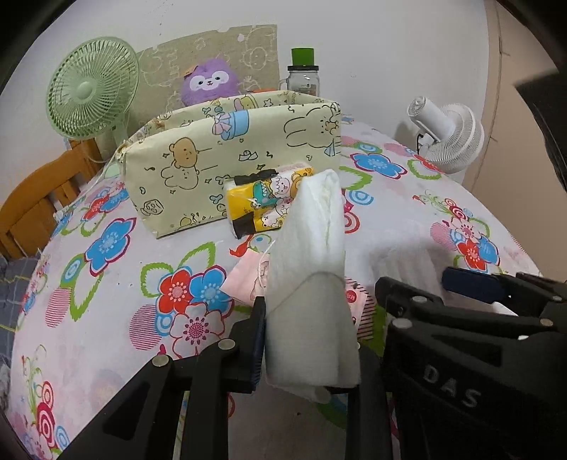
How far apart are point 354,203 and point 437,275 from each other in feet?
0.356

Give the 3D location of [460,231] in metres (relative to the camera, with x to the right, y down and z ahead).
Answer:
(0.188, -0.017, 0.179)

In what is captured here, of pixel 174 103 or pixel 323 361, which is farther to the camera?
pixel 174 103

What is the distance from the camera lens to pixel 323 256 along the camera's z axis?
0.071m

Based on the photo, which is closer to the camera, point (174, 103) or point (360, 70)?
point (174, 103)

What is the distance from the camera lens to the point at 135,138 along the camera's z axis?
0.156 metres

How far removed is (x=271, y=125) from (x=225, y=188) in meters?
0.060

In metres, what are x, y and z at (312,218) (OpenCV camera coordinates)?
(0.010, -0.011, 0.080)

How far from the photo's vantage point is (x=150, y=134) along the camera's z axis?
0.194 meters

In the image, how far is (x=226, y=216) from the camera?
0.199m

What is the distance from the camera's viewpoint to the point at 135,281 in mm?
158

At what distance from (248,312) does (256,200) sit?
0.082m

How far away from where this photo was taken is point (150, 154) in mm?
128

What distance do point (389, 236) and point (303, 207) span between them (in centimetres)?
12.8

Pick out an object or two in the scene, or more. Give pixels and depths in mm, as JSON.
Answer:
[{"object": "pouch", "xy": [213, 156], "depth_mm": 150}, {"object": "yellow tissue pack", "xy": [266, 198], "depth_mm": 163}]

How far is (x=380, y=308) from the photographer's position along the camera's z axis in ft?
0.439

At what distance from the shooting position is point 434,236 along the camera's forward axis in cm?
17.6

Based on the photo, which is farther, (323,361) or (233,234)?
(233,234)
